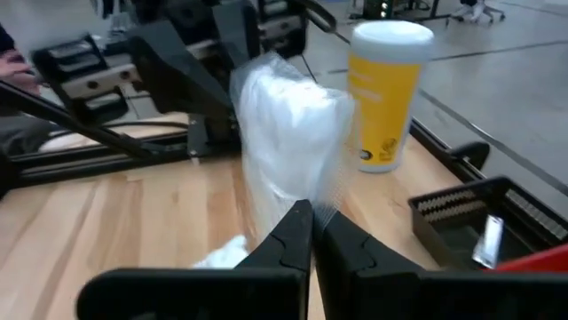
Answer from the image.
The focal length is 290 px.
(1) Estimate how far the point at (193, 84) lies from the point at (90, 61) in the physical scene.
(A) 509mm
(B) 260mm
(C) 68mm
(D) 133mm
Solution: C
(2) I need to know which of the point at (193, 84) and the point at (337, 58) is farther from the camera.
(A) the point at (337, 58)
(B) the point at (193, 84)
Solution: A
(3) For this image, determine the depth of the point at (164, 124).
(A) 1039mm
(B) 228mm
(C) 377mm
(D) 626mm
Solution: D
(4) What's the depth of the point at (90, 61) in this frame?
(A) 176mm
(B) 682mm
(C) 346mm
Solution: A
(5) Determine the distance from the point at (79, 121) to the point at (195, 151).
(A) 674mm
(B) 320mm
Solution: B
